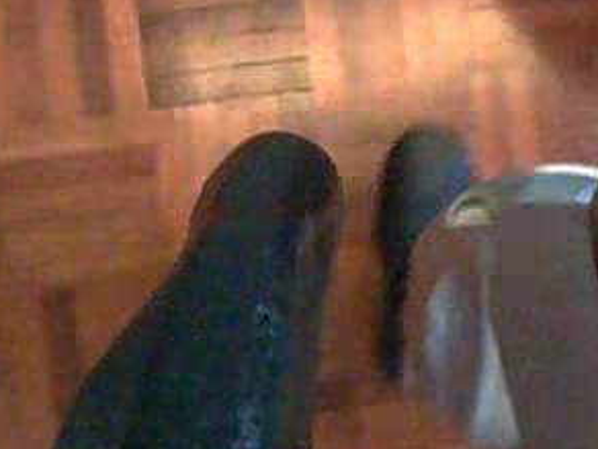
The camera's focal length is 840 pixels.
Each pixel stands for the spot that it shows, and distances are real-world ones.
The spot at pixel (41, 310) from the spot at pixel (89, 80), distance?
6.7 inches
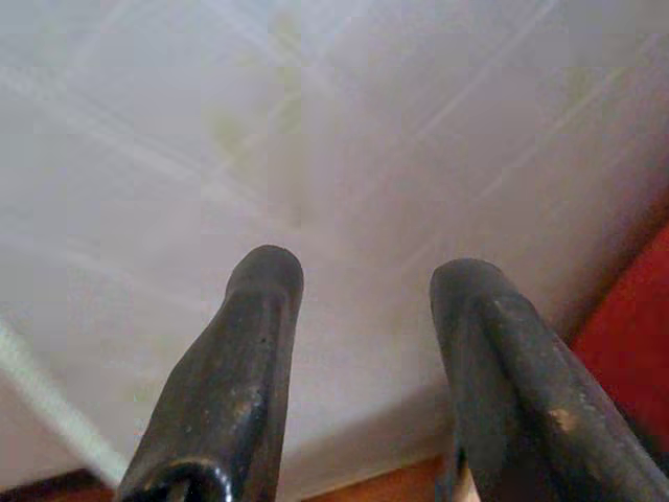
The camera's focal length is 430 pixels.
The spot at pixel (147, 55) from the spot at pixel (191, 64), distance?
1.0 inches
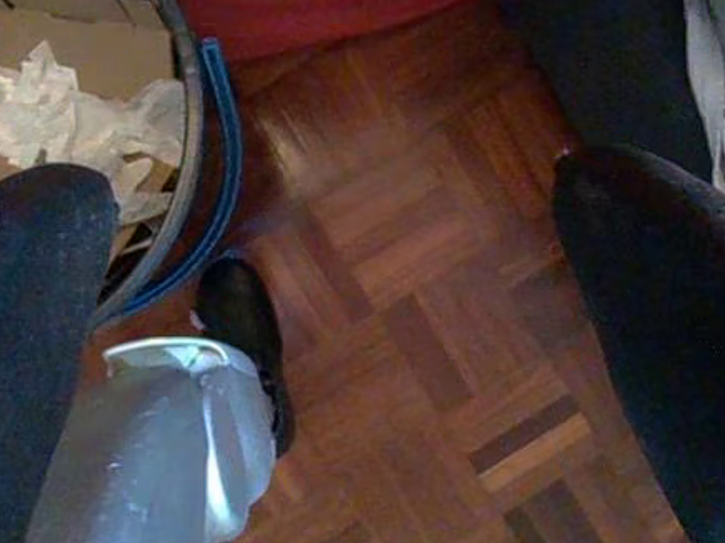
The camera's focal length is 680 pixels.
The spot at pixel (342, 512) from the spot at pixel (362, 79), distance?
16.5 inches
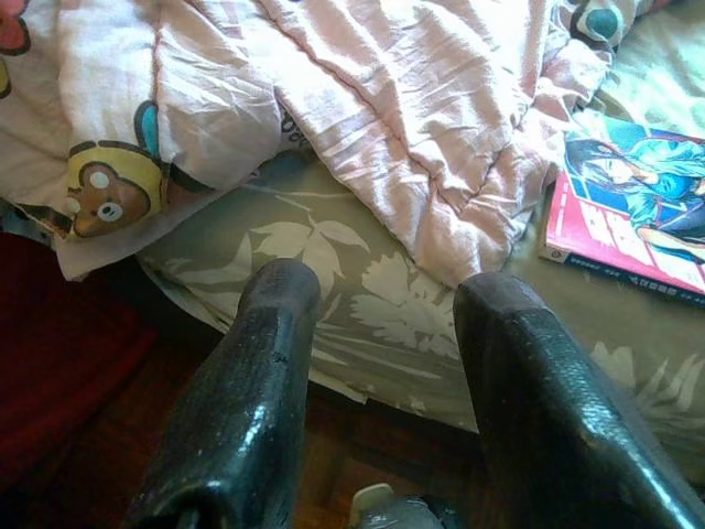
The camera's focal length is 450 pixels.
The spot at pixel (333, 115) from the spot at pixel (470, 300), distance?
9.3 inches
